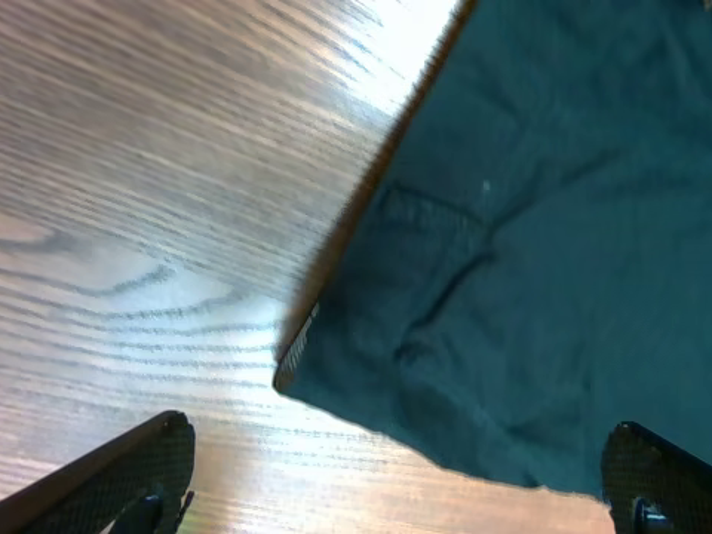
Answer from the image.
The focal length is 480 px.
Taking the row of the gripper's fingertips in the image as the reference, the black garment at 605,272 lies above it.
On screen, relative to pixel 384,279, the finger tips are lower.
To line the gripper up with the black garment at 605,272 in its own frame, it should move 9.5 cm right and 2.8 cm down.
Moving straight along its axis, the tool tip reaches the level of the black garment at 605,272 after 13.1 cm.
